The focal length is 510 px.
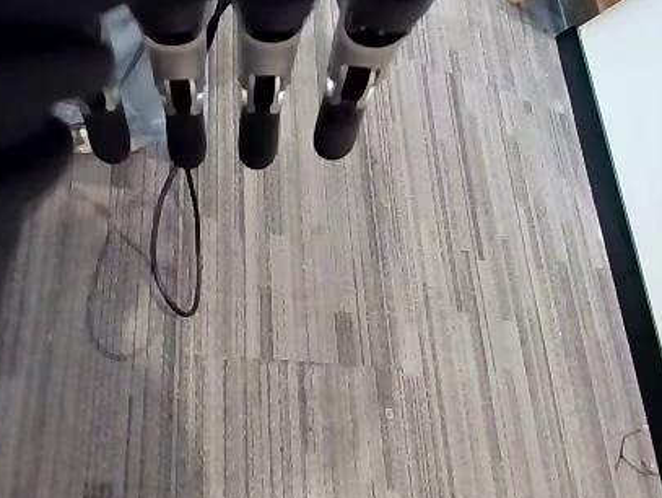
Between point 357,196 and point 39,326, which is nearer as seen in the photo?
point 39,326

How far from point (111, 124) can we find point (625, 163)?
1.350 m

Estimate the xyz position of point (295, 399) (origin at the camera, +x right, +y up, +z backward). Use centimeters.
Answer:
(-4.8, -19.8, -66.3)

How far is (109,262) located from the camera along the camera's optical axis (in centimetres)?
57.5

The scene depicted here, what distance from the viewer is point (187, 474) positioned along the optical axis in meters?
0.547

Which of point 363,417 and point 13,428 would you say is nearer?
point 13,428

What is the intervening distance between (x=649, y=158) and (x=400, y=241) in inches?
27.52

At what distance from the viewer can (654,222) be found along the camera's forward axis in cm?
121.3

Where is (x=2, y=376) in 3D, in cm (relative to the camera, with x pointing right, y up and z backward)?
(-33.1, -12.9, -46.9)

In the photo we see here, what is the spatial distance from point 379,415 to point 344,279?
204 mm

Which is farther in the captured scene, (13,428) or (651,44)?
(651,44)

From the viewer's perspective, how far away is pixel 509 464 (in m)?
0.866

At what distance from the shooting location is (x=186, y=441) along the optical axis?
0.558 metres

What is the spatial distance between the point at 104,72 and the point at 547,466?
1.010 m

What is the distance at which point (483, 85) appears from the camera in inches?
46.46

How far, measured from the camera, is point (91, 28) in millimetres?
58

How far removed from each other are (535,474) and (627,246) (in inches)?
23.21

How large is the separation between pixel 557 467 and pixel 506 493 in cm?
13.5

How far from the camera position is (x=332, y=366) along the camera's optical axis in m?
0.718

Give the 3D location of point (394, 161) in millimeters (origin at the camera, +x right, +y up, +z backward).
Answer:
(109, 155, -944)

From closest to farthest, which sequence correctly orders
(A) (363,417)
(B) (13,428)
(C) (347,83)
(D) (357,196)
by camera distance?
(C) (347,83)
(B) (13,428)
(A) (363,417)
(D) (357,196)

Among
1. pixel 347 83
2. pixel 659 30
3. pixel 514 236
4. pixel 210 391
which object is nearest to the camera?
pixel 347 83

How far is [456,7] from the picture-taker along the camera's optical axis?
1227 mm
